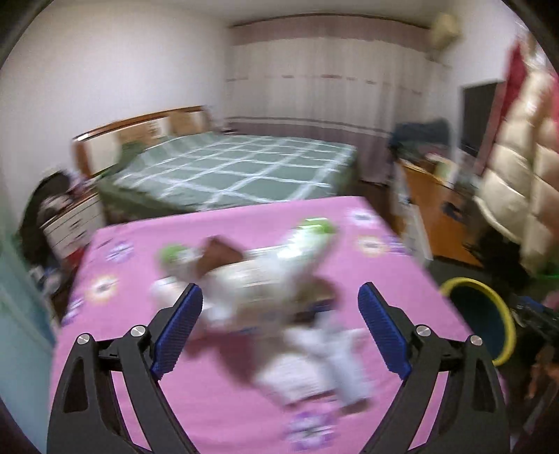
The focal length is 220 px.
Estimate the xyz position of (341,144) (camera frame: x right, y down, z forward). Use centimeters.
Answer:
(67.0, -88.3, 203.9)

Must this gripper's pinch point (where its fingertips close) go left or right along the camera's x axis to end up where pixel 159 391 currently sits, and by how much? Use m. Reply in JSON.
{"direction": "left", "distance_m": 0.034}

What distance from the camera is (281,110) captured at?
2.823 m

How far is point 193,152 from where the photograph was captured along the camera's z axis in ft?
6.156

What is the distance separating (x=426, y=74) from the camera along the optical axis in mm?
1745

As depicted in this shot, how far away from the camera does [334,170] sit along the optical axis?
1.266 meters

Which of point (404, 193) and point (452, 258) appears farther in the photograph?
point (404, 193)

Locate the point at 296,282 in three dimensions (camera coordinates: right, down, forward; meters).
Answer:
(0.020, 0.055, 0.218)

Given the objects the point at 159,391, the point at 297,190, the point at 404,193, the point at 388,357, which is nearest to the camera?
the point at 159,391

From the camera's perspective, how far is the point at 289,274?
217 mm

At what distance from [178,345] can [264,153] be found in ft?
5.762

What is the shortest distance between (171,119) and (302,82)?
6.030 ft

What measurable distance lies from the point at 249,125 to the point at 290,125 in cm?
68.2

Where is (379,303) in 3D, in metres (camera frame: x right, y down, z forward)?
(0.046, 0.033, 0.086)

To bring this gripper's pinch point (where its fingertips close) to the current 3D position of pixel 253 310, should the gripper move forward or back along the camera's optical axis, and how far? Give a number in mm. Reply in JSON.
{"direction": "forward", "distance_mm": 52}

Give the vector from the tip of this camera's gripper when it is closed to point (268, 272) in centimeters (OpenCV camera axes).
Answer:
(-0.8, 0.7, 7.9)

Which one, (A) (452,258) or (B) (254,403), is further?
(A) (452,258)

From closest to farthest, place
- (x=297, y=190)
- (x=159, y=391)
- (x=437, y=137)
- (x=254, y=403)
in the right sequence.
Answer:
(x=159, y=391), (x=254, y=403), (x=297, y=190), (x=437, y=137)

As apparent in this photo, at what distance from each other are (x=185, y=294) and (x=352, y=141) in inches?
118.25

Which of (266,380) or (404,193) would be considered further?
(404,193)

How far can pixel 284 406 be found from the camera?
15.8cm

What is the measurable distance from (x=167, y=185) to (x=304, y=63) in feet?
8.610

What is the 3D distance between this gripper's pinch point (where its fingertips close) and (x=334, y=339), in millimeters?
118

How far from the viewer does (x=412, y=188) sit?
1.162 metres

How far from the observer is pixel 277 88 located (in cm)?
267.0

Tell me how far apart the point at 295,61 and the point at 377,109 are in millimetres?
1342

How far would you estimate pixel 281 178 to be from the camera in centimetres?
114.5
